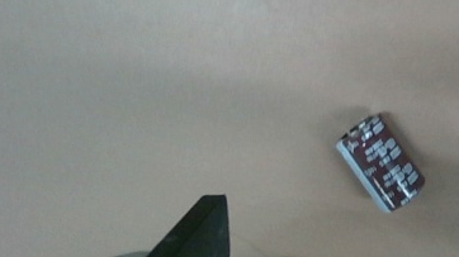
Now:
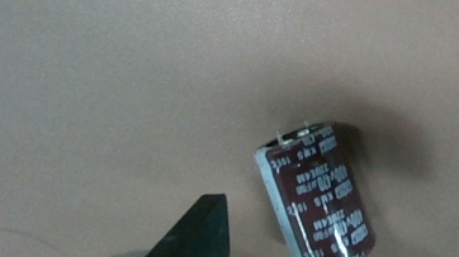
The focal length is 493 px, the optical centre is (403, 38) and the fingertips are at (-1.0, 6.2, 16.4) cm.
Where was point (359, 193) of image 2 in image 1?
[406, 152]
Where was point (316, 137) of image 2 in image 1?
[370, 125]
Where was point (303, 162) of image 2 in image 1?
[366, 142]
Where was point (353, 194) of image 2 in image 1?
[402, 154]
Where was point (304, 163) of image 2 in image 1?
[367, 143]
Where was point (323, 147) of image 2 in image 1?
[376, 130]
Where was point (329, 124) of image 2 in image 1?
[376, 115]
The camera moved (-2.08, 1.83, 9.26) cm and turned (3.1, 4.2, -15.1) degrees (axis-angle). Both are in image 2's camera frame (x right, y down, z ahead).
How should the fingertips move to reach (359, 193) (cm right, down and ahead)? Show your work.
Same point in image 1: (406, 152)
Lens distortion: small
Without the rotation = (406, 152) rotated by (-3.1, -4.2, 15.1) degrees = (336, 173)
Disparity in x = 336 − 359 = -23 px
Pixels from centre = 336 − 403 = -67 px
Depth = (focal length × move right − pixels from centre × move ahead) ÷ disparity = (493 × (-2.08) − (-67) × 9.26) ÷ (-23) = (-1025.44 − (-620.42)) ÷ (-23) = -405.02 ÷ (-23) = 17.6 cm
Right of the camera = (x − centre x) × depth ÷ focal length = (359 − 403) × 17.6 ÷ 493 = -1.6 cm
Down from the camera = (y − centre y) × depth ÷ focal length = (193 − 38) × 17.6 ÷ 493 = 5.5 cm
Offset = (right, down, depth) − fingertips = (-1.6, 5.5, 17.6) − (-1.0, 6.2, 16.4) = (-0.6, -0.7, 1.2) cm
Between the fingers? maybe
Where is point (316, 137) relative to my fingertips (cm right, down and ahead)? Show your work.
Same point in image 1: (370, 125)
Lens distortion: small
Without the rotation = (370, 125) rotated by (-3.1, -4.2, 15.1) degrees = (308, 137)
Disparity in x = 308 − 316 = -8 px, too small to triangulate
Depth by eye ≈ 16.4 cm
Right of the camera = (x − centre x) × depth ÷ focal length = (316 − 403) × 16.4 ÷ 493 = -2.9 cm
Down from the camera = (y − centre y) × depth ÷ focal length = (137 − 38) × 16.4 ÷ 493 = 3.3 cm
Offset = (right, down, depth) − fingertips = (-2.9, 3.3, 16.4) − (-1.0, 6.2, 16.4) = (-1.9, -2.9, 0.0) cm
Between the fingers? no
